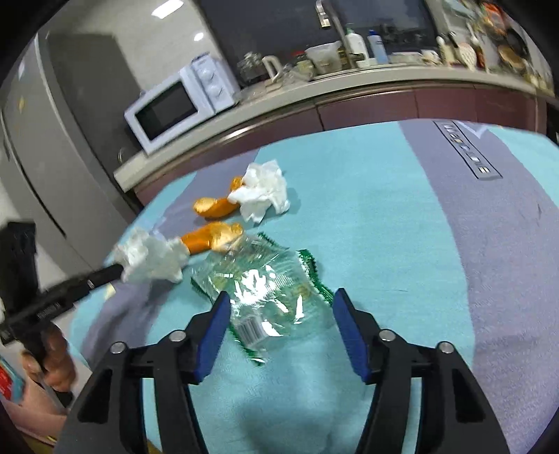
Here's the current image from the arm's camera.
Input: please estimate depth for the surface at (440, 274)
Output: It's roughly 11.3 cm from the lens.
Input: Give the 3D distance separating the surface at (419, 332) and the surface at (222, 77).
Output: 90.5 cm or so.
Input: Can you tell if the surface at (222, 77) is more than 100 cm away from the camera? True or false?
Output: false
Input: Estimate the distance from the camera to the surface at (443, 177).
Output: I'd estimate 16.9 cm.
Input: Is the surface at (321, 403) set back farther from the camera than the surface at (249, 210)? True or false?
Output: false
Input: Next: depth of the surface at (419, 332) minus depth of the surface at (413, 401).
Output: 2.5 cm more distance.
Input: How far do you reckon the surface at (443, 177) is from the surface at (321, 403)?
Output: The distance is about 22.8 cm.
